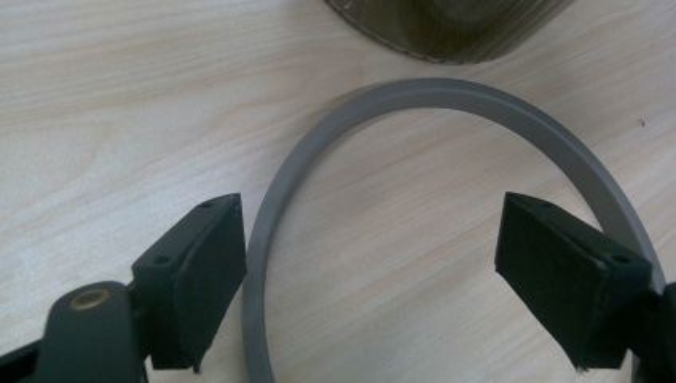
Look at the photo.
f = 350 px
Which of the two, the spot at pixel (171, 123) or the spot at pixel (518, 276), is further from the camera?
spot at pixel (171, 123)
Depth estimate for the spot at pixel (233, 347), please. Report lengths in centimetres. Digits only.
13.1
Quick one: the spot at pixel (412, 24) nearer the lens than the spot at pixel (550, 58)? Write 1 for yes and 0 for no.
1
What's the distance to the spot at pixel (515, 169) from the camera position, in centimetres? Digits only.
19.2
Looking at this photo, what's the depth of the spot at pixel (348, 241), in centimetres? Digits only.
15.5
what is distance between the spot at pixel (550, 58) and the spot at pixel (515, 169)
Report lengths in centimetres. Digits only.
9.3
If I drew a straight line from the spot at pixel (412, 24) to the spot at pixel (518, 276), how long would it be, in centimetres? Digits only.
13.5
